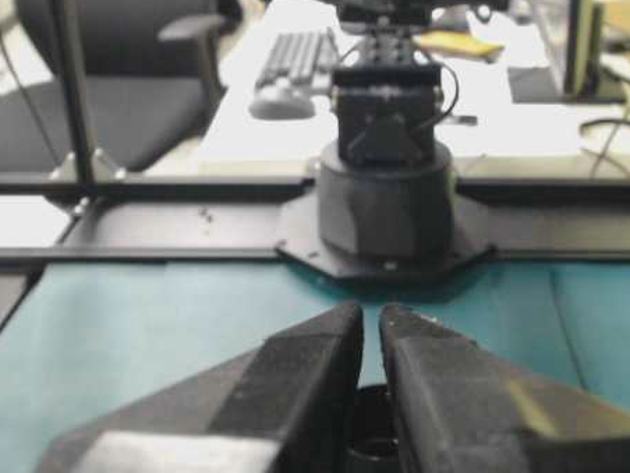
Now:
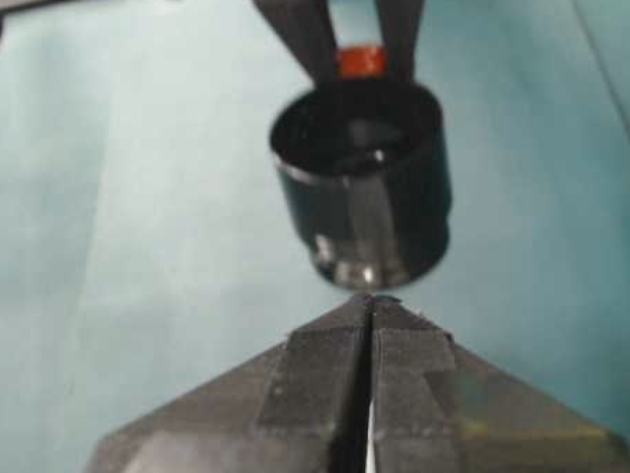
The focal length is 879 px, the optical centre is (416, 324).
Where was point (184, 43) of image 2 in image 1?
[209, 321]
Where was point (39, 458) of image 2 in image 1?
out of view
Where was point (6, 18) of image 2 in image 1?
[48, 266]
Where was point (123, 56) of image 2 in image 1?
[149, 321]
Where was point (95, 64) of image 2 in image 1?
[121, 323]
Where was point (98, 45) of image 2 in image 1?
[128, 306]
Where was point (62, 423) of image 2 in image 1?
out of view
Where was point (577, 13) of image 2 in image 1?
[576, 365]
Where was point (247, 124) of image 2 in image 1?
hidden
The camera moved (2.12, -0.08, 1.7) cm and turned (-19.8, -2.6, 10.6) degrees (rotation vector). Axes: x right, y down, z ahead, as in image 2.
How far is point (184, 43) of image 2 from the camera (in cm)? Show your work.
Same point in image 1: (209, 321)
Lens distortion: small
With the camera's turn undone = (209, 321) rotated by (19.8, 2.6, -10.6) degrees = (215, 45)
Parallax in x = 215 − 184 = 31 px
Pixels from centre = 215 − 416 = -201 px
Depth = (focal length × move right − pixels from centre × move ahead) / parallax = (879 × 2.12 − (-201) × 1.7) / 31 = (1863.48 − (-341.7)) / 31 = 2205.18 / 31 = 71.1 cm
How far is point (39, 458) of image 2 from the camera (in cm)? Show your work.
Same point in image 1: out of view, so can't triangulate
Estimated depth ≈ 44.2 cm
